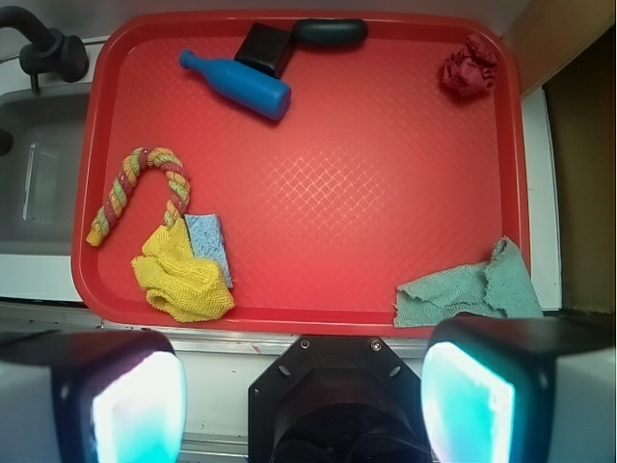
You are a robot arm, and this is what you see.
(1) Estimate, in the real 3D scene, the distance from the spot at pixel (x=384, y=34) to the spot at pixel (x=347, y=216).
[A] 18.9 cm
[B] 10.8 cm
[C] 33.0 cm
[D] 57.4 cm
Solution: A
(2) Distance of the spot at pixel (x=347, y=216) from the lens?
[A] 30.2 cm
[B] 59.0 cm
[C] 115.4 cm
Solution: A
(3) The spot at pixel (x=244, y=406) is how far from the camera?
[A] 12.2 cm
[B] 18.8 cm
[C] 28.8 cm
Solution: C
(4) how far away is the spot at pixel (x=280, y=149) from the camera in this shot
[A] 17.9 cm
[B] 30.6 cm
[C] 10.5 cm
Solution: B
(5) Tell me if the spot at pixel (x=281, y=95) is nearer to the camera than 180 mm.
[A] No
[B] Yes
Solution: A
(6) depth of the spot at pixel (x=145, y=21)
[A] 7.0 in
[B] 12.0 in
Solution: B
